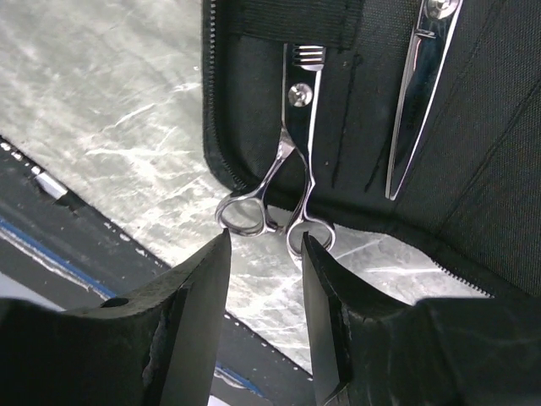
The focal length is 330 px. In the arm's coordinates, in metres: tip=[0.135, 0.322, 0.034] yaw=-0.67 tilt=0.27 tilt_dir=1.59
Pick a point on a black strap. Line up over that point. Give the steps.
Black strap: at (325, 23)
Spot straight below the gripper: (271, 219)
Error right in the image: about 0.019 m
Error up in the image: about 0.086 m
Image right, in the arm's axes = (cos(yaw), sin(yaw)) = (cos(-0.67), sin(-0.67)) = (0.784, -0.621)
Image up, in the arm's axes = (-sin(yaw), cos(yaw)) = (0.621, 0.784)
Move = error right * image right + error up * image up = 0.019 * (0.784, -0.621) + 0.086 * (0.621, 0.784) = (0.068, 0.056) m
Target = tip + move = (0.135, 0.322) + (0.068, 0.056) = (0.203, 0.378) m
Distance to move = sqrt(0.068^2 + 0.056^2) = 0.088 m
Lined up before moving (within 0.02 m)? 0.088 >= 0.02, so no
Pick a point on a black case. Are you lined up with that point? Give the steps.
Black case: at (467, 206)
Spot straight below the gripper: (271, 219)
Error right in the image: about 0.086 m
Error up in the image: about 0.014 m
Image right, in the arm's axes = (cos(yaw), sin(yaw)) = (cos(-0.67), sin(-0.67)) = (0.784, -0.621)
Image up, in the arm's axes = (-sin(yaw), cos(yaw)) = (0.621, 0.784)
Move = error right * image right + error up * image up = 0.086 * (0.784, -0.621) + 0.014 * (0.621, 0.784) = (0.076, -0.042) m
Target = tip + move = (0.135, 0.322) + (0.076, -0.042) = (0.211, 0.280) m
Distance to move = sqrt(0.076^2 + (-0.042)^2) = 0.087 m
Lined up (within 0.02 m)? 0.087 >= 0.02, so no
